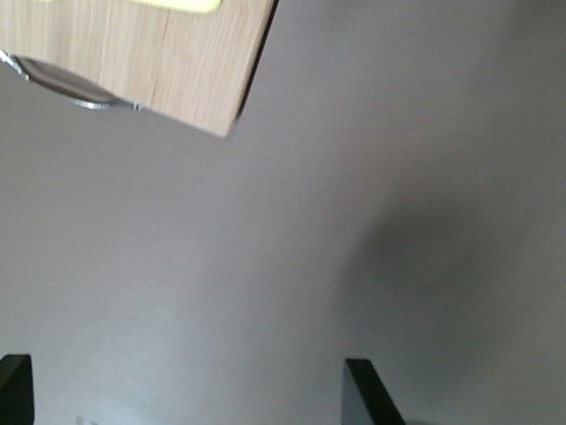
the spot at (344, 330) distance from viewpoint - 45.3 centimetres
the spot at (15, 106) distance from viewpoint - 37.6 centimetres
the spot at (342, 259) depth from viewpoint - 40.4 centimetres
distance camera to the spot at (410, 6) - 28.4 centimetres
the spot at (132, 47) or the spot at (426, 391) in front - the spot at (132, 47)
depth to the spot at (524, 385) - 44.8 centimetres
